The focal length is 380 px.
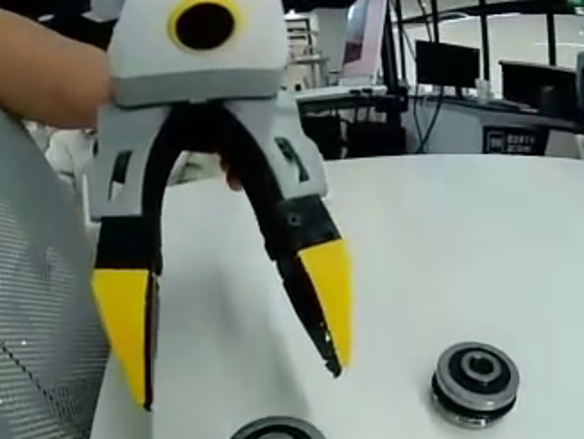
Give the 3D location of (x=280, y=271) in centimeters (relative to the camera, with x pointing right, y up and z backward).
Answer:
(-0.5, -2.1, -15.4)

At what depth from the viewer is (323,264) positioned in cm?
14.1

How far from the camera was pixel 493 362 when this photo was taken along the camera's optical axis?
149 mm

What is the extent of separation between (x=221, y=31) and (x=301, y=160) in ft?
0.21

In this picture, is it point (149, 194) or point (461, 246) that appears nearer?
point (149, 194)

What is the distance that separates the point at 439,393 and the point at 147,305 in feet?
0.43

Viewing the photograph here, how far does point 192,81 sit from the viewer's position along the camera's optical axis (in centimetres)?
15.1

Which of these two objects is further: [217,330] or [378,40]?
[378,40]

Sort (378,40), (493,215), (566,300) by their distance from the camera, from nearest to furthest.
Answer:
(566,300) → (493,215) → (378,40)

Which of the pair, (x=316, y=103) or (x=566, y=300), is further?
(x=316, y=103)

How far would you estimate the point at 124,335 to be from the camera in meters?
0.12

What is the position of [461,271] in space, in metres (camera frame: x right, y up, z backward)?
(0.130, -0.034, -0.269)

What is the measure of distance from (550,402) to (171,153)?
223mm

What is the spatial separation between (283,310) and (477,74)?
8.901ft

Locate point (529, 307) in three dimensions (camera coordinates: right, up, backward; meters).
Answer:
(0.164, -0.049, -0.219)

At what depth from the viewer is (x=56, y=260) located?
0.757 ft

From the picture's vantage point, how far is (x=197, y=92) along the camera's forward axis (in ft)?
0.52

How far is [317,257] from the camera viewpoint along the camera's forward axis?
5.55 inches

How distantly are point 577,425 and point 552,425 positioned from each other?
1.6 centimetres

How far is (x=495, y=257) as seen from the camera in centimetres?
28.7

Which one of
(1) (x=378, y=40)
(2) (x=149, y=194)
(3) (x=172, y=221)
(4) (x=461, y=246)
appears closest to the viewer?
(2) (x=149, y=194)

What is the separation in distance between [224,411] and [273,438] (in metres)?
0.05

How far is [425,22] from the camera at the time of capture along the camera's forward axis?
392.7 cm
